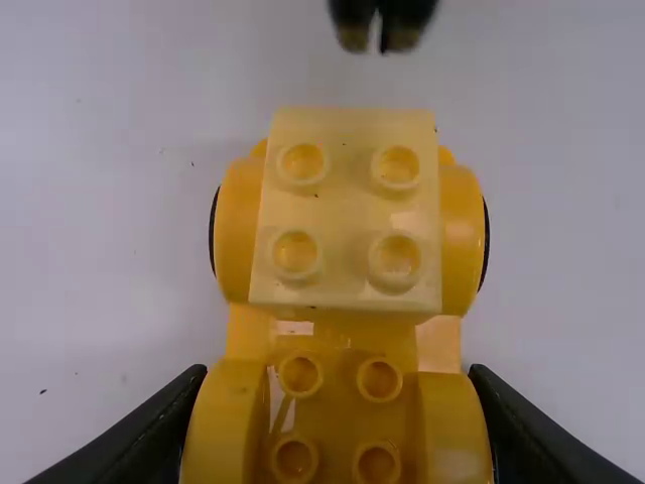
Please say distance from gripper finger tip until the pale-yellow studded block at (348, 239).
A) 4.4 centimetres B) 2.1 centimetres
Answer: A)
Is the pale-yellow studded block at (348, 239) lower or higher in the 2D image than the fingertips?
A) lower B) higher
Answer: B)
